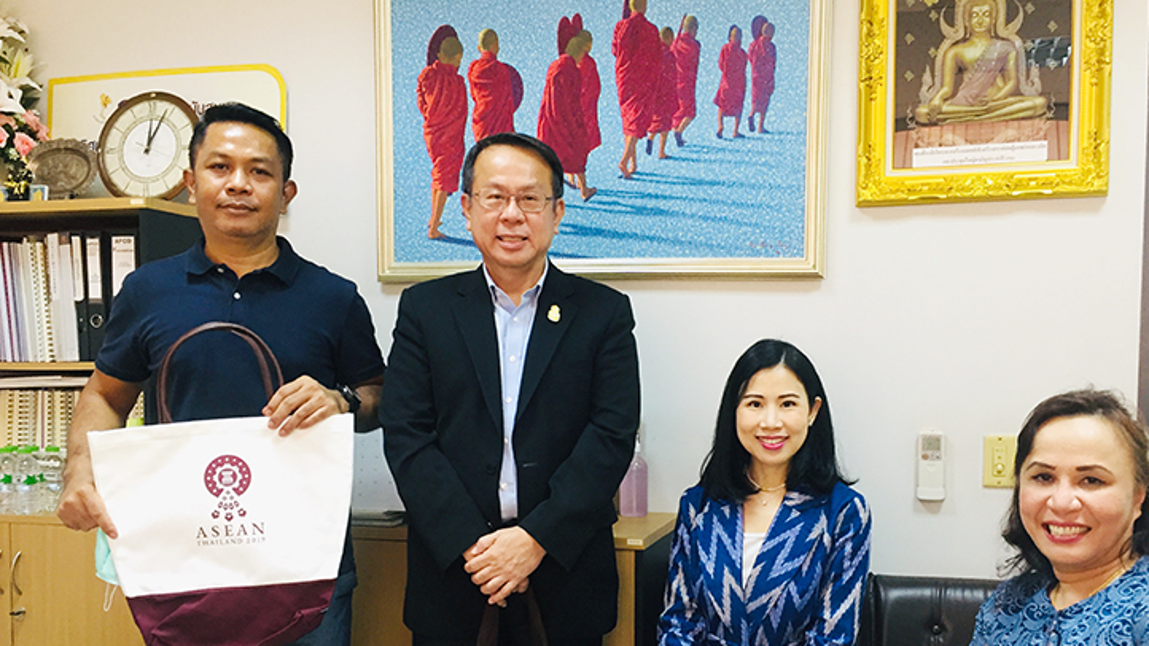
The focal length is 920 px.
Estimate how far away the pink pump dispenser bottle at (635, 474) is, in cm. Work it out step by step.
Endpoints: (638, 431), (638, 517)
Physical size ~ 22.1 cm
Size in pixels = 517 - 431 = 86 px
Distance = focal length * physical size / size in pixels = 920 * 22.1 / 86 = 236.4 cm
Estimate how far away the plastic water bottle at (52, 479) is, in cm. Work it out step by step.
Endpoints: (52, 446), (46, 512)
Physical size ~ 18.2 cm
Size in pixels = sqrt((52 - 46)**2 + (512 - 446)**2) = 66 px
Distance = focal length * physical size / size in pixels = 920 * 18.2 / 66 = 253.7 cm
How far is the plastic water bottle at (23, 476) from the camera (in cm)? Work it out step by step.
Endpoints: (26, 445), (25, 514)
Physical size ~ 18.9 cm
Size in pixels = sqrt((26 - 25)**2 + (514 - 445)**2) = 69 px
Distance = focal length * physical size / size in pixels = 920 * 18.9 / 69 = 252.0 cm
